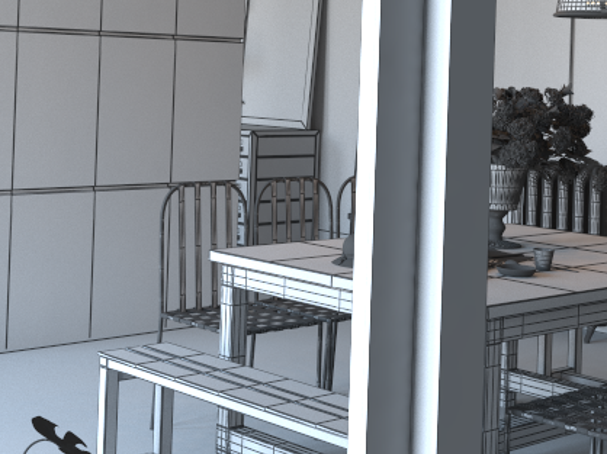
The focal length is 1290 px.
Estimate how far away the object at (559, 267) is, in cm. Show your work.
Edge pixels: (537, 269), (582, 267)
Actual size ≈ 15.8 cm
Size in pixels = √((582 − 537)² + (269 − 267)²) = 45 px
Depth = focal length × actual size ÷ size in pixels = 1290 × 15.8 ÷ 45 = 452.9 cm
